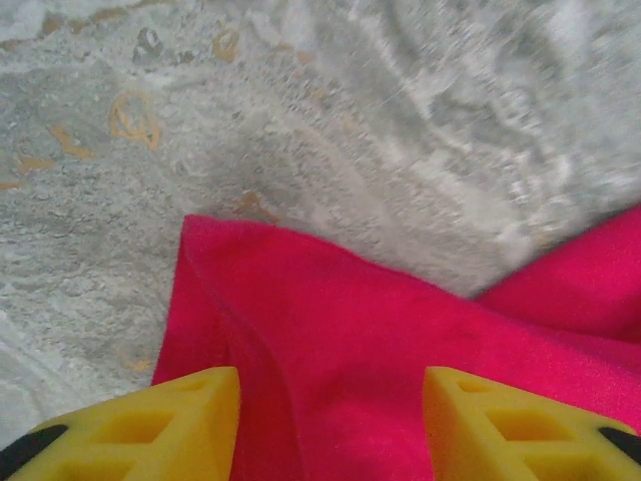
what depth is the spot at 356,406 at
(Unit: centimetres) Reply in plain English. -> It's about 12.8 centimeters away.
Looking at this photo, what's the depth of the spot at 146,20 in centimetres? Reply in plain English. -> I'd say 10.8 centimeters.
What's the camera's distance to the spot at 362,137 in centimetres? Reply in plain English. -> About 12.3 centimeters from the camera.
